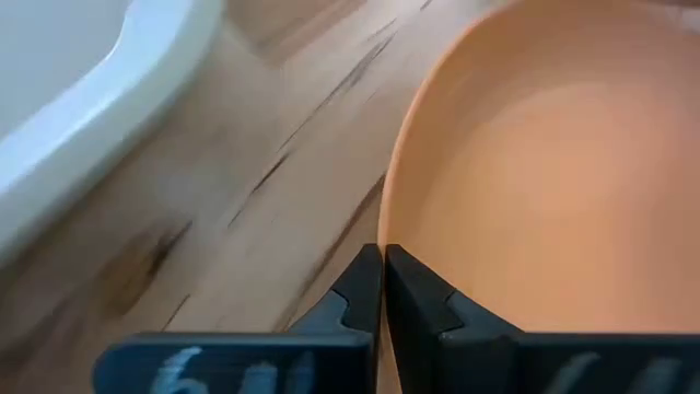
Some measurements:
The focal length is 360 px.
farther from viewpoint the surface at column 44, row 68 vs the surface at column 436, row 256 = The surface at column 436, row 256.
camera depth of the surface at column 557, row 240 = 6.1 inches.
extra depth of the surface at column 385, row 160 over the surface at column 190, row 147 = 1.6 inches.
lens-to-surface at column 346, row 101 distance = 5.6 inches.
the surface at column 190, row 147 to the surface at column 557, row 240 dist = 5.9 inches.
